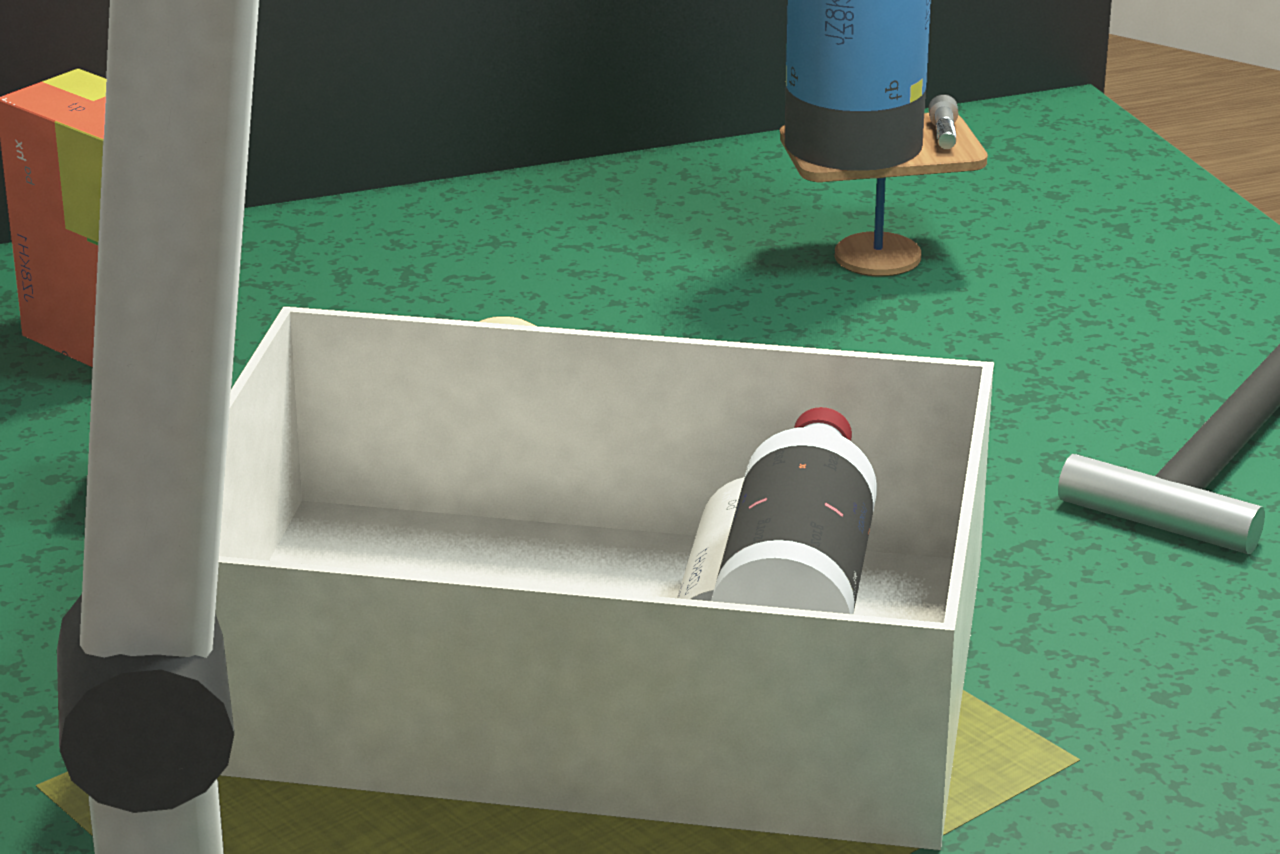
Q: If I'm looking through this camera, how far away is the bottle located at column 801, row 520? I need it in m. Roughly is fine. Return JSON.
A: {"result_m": 1.4}
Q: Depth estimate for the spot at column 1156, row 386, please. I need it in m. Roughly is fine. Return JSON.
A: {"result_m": 1.8}
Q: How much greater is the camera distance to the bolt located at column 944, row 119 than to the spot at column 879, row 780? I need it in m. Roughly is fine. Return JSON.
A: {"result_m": 0.5}
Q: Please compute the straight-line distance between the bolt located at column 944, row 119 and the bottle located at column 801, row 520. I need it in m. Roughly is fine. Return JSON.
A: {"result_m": 0.6}
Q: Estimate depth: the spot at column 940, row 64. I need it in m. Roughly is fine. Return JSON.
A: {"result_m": 2.1}
